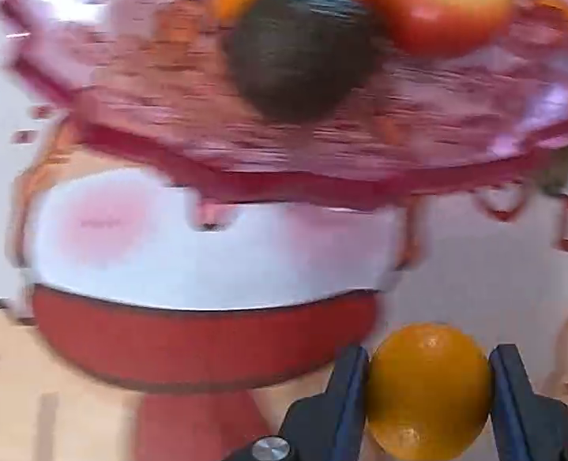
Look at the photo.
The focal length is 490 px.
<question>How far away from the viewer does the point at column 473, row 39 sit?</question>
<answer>7.2 in</answer>
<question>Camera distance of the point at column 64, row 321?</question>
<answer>7.1 in</answer>
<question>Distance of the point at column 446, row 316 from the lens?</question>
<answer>7.4 in</answer>
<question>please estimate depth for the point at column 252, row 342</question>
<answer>7.2 in</answer>
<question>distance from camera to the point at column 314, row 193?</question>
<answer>5.0 in</answer>
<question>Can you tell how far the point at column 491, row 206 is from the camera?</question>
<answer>8.2 in</answer>
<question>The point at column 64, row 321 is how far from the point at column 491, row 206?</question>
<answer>7.6 in</answer>
